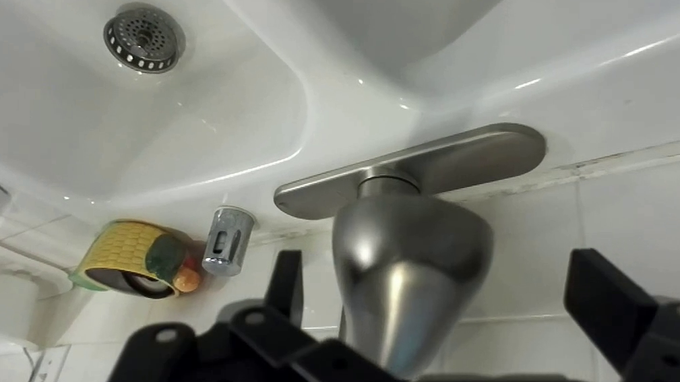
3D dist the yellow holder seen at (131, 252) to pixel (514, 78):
44.5 cm
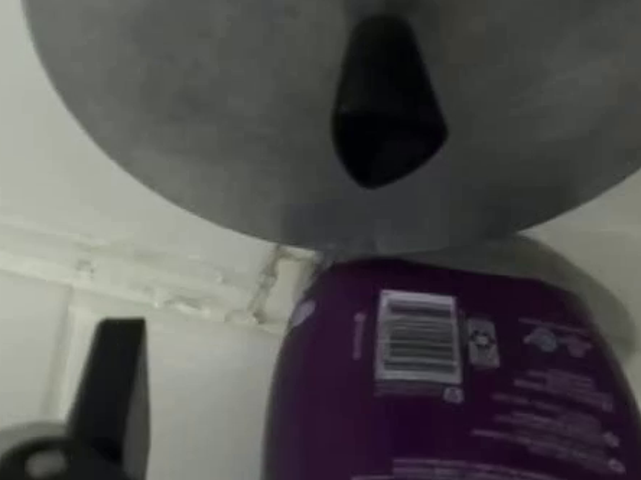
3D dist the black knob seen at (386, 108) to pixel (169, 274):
14.9 cm
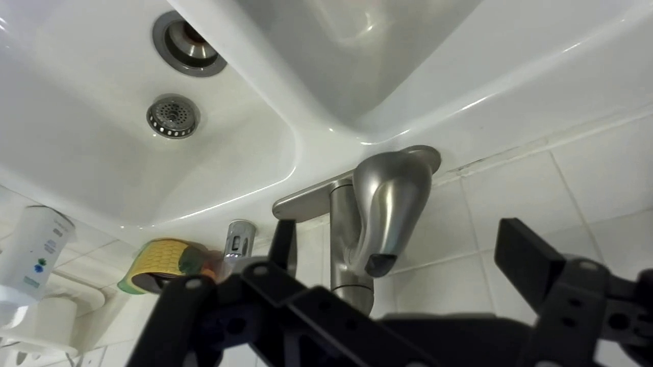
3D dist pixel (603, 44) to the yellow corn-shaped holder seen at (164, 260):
63.3 cm
